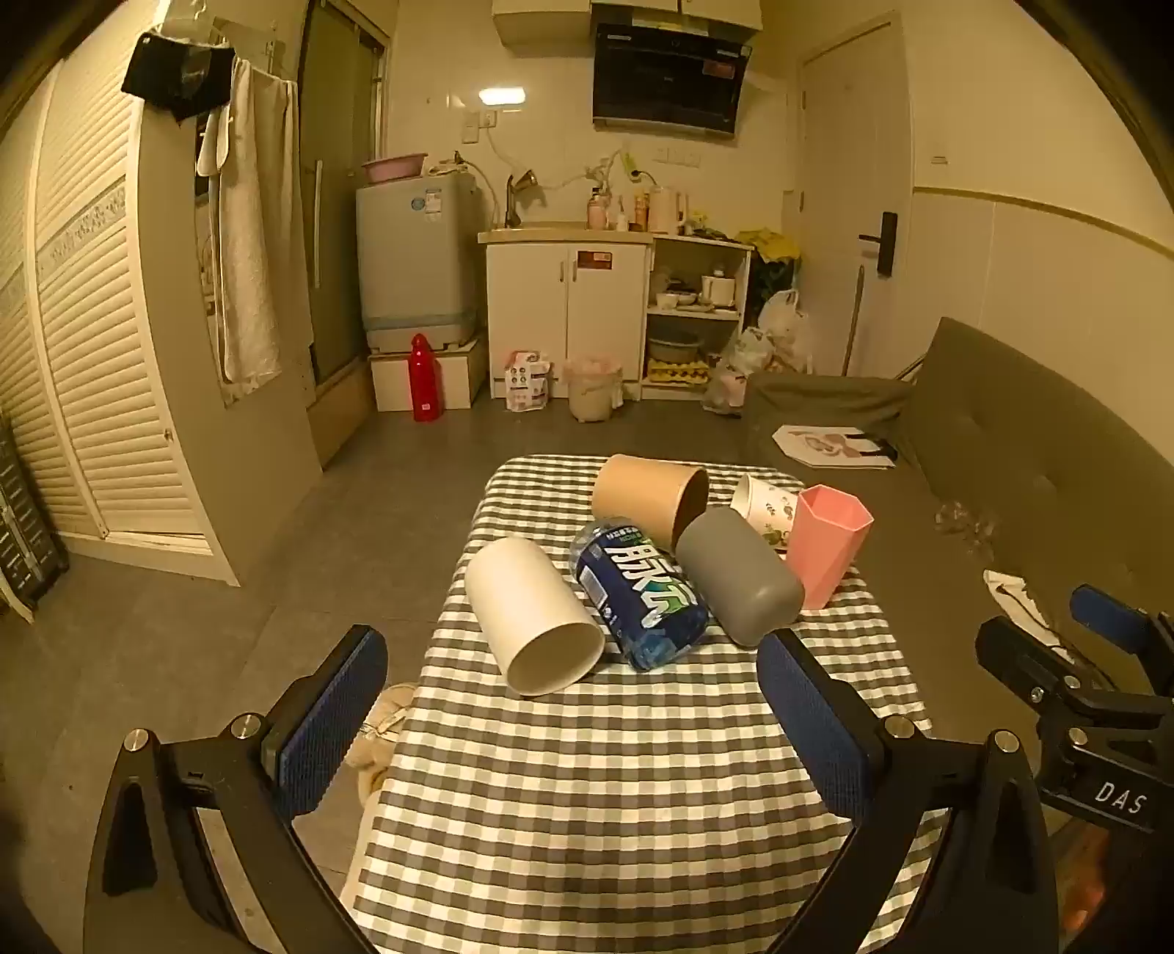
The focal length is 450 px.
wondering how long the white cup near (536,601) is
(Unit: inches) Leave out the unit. 4.5
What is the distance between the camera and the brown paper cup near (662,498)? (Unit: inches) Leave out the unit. 14.8
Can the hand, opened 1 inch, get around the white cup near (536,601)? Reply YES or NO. NO
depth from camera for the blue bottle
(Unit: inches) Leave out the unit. 11.0
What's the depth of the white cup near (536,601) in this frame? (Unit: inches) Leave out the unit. 10.9
